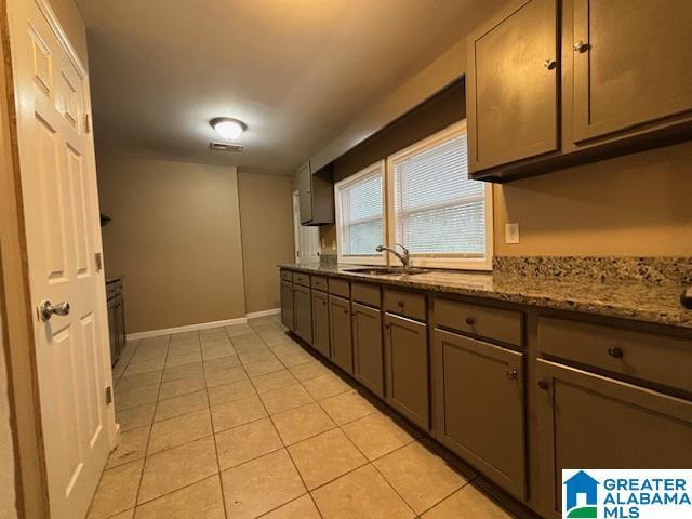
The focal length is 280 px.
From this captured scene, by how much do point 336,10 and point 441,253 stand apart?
1.78 meters

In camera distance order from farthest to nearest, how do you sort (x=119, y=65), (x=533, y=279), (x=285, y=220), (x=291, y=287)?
(x=285, y=220) > (x=291, y=287) > (x=119, y=65) > (x=533, y=279)

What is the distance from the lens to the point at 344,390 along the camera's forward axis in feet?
7.68

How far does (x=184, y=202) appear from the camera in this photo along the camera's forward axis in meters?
4.35

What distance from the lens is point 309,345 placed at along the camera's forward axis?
3.27 m

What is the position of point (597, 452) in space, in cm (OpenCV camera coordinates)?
(83, 64, 94)

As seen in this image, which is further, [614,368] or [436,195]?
[436,195]

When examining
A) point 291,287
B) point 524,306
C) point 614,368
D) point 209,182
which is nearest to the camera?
point 614,368

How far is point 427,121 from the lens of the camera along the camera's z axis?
2375mm

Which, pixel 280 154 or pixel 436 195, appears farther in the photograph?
pixel 280 154

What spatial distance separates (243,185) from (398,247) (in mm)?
3432

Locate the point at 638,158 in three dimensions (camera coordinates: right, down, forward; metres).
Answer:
(1.28, -0.44, 1.24)

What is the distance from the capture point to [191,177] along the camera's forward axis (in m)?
4.37

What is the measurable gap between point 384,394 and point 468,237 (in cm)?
129

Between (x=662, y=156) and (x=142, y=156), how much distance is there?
16.7ft

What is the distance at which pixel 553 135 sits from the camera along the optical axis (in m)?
1.24

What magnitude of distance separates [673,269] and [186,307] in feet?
16.5

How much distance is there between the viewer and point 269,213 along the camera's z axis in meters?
5.27

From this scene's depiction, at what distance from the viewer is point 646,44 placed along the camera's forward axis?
0.98 metres

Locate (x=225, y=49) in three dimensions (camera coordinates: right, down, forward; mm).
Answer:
(-809, -1412, 1899)

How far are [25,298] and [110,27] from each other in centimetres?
173

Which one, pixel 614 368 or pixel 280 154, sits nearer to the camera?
pixel 614 368

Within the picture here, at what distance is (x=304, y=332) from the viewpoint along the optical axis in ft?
10.8
